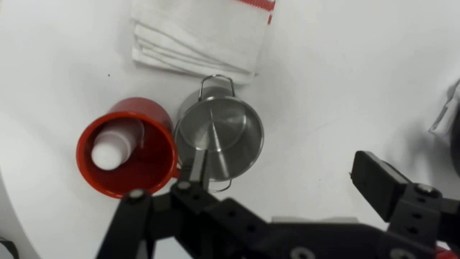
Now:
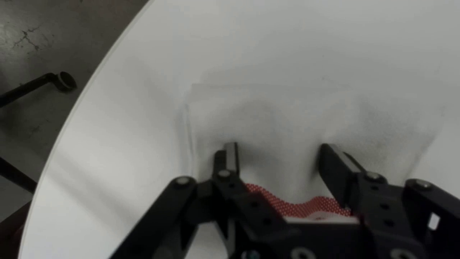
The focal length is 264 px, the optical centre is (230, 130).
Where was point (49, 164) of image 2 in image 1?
out of view
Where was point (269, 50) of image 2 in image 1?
out of view
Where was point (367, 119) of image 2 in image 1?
out of view
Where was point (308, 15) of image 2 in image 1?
out of view
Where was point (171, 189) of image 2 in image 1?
on the gripper
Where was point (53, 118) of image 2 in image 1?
out of view
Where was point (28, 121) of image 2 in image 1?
out of view
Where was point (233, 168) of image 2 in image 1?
on the gripper
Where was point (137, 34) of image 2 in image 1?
out of view
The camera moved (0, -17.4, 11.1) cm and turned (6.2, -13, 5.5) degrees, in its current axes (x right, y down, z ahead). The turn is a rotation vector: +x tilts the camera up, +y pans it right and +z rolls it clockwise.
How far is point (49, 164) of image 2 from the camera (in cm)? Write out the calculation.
Match in image 1: out of view, so can't triangulate
Depth ≈ 18.6 cm
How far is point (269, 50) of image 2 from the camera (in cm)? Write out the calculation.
Match in image 1: out of view, so can't triangulate
Depth ≈ 16.4 cm
